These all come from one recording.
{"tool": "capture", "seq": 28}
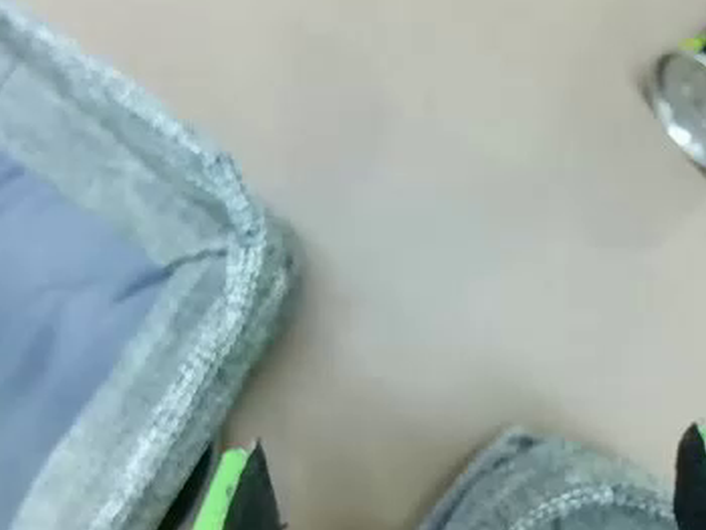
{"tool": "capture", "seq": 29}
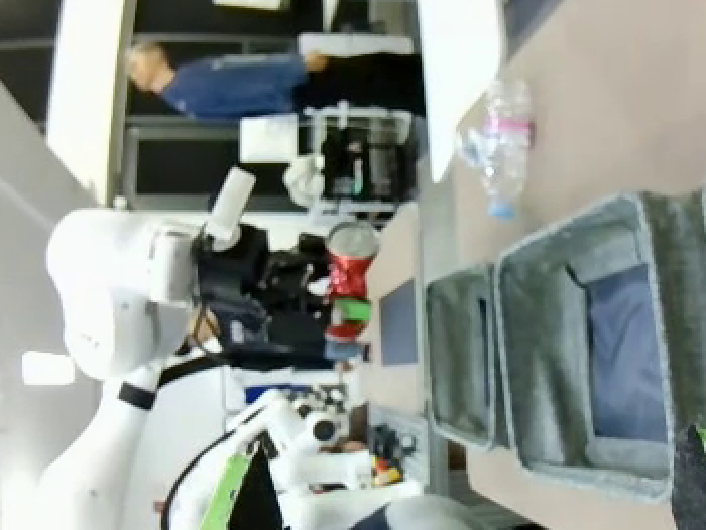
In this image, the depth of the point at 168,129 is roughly 594.9 centimeters.
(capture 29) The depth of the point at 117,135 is 566.2 centimeters.
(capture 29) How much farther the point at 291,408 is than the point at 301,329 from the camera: 154.6 centimeters.
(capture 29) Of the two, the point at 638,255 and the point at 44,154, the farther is the point at 44,154.
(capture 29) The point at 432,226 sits 194.3 centimeters from the camera.
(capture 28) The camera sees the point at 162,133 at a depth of 17.7 centimeters.
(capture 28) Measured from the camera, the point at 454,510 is 23.1 centimeters away.
